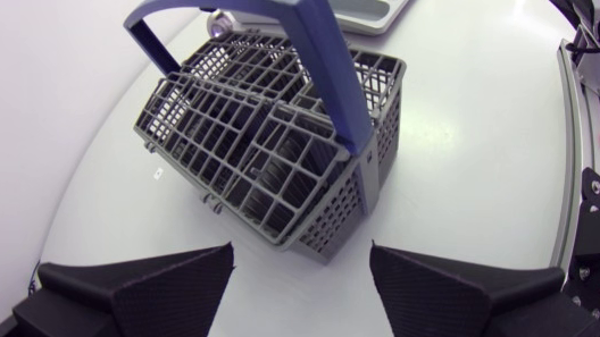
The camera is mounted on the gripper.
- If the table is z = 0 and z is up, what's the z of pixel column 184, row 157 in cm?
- 11.5 cm.
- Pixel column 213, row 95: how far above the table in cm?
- 11.9 cm.
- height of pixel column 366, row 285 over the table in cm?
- 0.0 cm.
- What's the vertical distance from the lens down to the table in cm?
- 24.0 cm.
